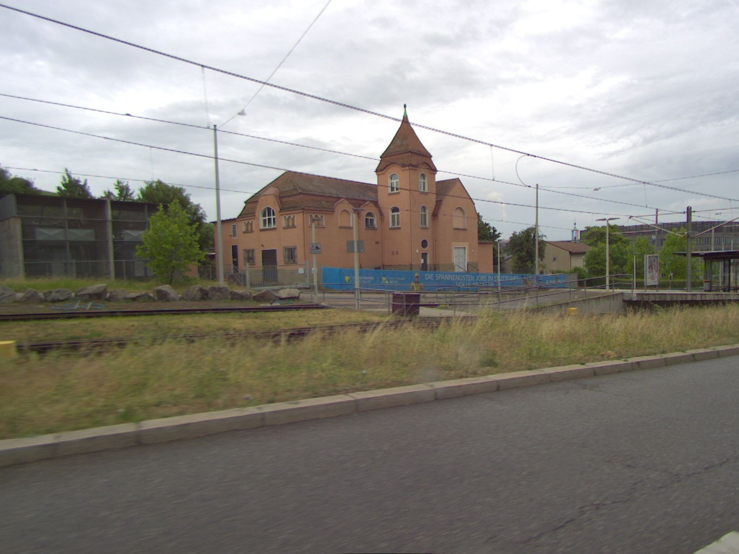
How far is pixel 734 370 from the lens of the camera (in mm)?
7860

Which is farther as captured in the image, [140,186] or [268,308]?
[140,186]

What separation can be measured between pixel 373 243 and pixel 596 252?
106 feet

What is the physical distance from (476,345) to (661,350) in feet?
13.0

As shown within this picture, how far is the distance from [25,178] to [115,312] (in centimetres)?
4359

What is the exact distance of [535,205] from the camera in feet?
168

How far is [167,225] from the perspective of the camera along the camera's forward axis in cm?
3389

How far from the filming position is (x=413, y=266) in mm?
50363

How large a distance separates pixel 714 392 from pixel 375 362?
16.3 ft

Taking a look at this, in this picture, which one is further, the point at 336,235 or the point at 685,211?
the point at 336,235

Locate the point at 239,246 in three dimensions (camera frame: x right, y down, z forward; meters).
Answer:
(-14.34, -3.20, 51.14)

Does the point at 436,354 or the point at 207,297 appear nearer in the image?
the point at 436,354

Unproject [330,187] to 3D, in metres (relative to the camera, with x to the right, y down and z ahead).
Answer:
(-4.19, -9.47, 50.16)

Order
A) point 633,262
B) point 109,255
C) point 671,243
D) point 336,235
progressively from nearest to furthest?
point 109,255 < point 336,235 < point 633,262 < point 671,243

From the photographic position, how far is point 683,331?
451 inches

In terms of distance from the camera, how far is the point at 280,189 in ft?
154

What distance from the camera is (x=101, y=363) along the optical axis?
21.2 ft

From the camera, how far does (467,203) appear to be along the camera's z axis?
5758cm

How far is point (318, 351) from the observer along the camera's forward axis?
842 centimetres

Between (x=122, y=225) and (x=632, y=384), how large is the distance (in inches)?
1765

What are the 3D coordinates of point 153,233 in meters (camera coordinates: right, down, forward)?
(-15.14, -2.89, 32.70)

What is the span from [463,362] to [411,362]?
0.85m

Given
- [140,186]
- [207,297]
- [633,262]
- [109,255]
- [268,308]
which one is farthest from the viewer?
[633,262]
